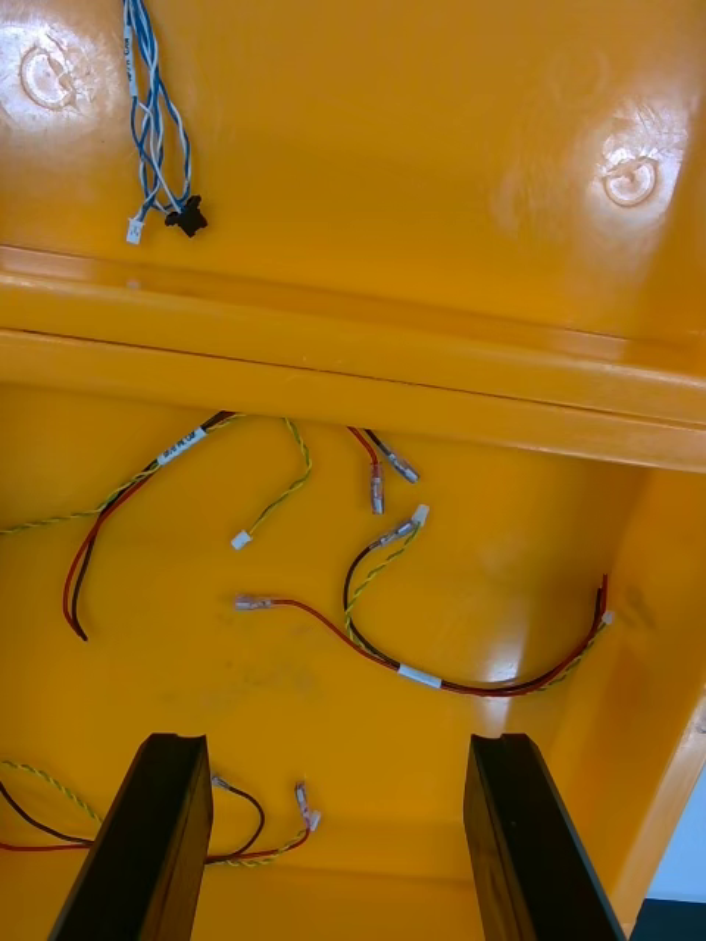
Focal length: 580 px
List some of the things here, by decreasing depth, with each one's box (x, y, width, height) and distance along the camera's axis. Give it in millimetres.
- yellow plastic bin: [0, 0, 706, 941]; 217 mm
- blue white cable: [124, 0, 76, 244]; 196 mm

